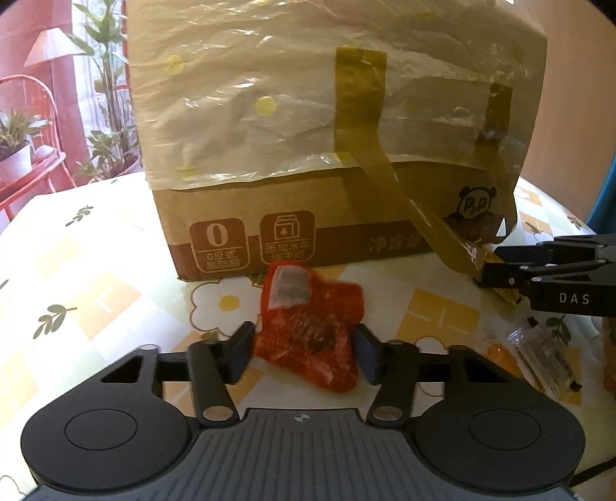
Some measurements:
* **the surface at x=213, y=30 vs the surface at x=241, y=301 farther:** The surface at x=241, y=301
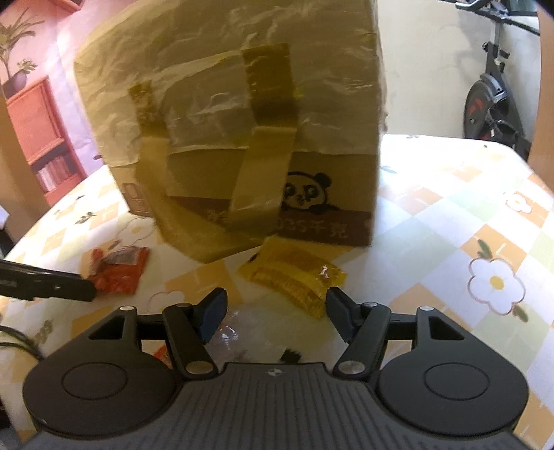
* **the surface at x=414, y=170 vs the surface at x=270, y=79 farther:** The surface at x=414, y=170
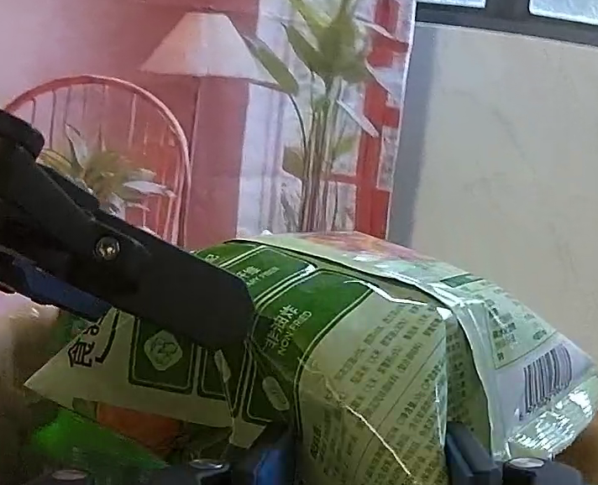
* **the surface at x=121, y=198 vs the surface at x=503, y=211 farther:** The surface at x=503, y=211
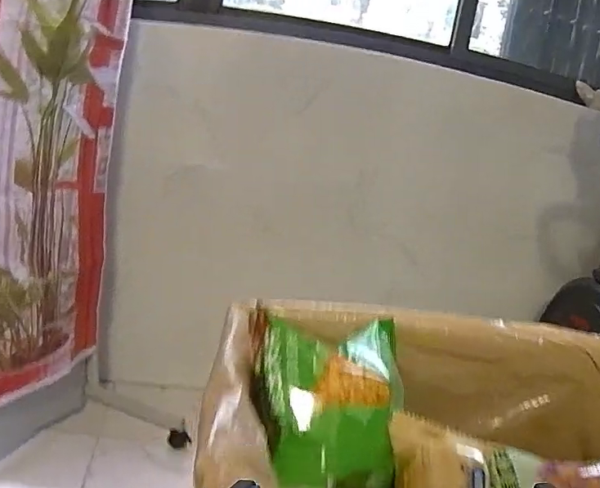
* **the surface at x=457, y=359 vs the surface at x=442, y=20 farther:** The surface at x=442, y=20
